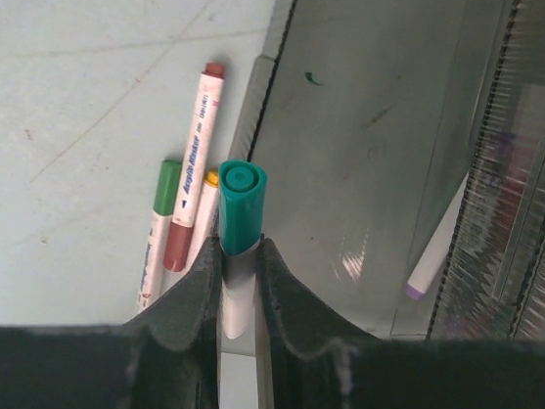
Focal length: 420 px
Is it the point at (476, 66) or the point at (408, 328) that's closer to the camera? -> The point at (476, 66)
What's the length of the vector from the point at (340, 10) to the point at (472, 285)? Give it in m. -> 0.157 m
Is the separation between the point at (66, 105) and the camera under 0.12 m? Reply YES or NO. -> NO
camera to the point at (32, 2) distance pls
Give it in m. -> 0.201 m
How far off is the point at (340, 10) from whoever took this picture? Give it in m. -> 0.229 m
Say whether the point at (472, 285) sits closer to the lens than the point at (399, 249) does. Reply YES or NO. -> YES
How far from the point at (408, 328) is the point at (66, 105)? Give it in m. -> 0.262 m
